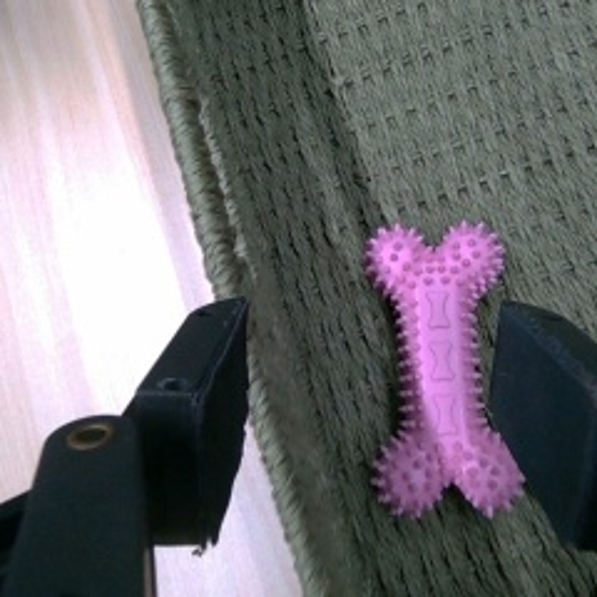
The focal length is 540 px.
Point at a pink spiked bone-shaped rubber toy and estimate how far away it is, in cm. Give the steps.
Location: (444, 451)
Opposite edges: (442, 245), (447, 484)
Size in the image = sqrt((447 - 442)**2 + (484 - 245)**2) = 239 px
Actual size ~ 9.2 cm
Depth = focal length * actual size / size in the image = 540 * 9.2 / 239 = 20.8 cm
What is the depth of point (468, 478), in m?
0.20
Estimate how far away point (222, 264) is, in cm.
13.4
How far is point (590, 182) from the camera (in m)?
0.24
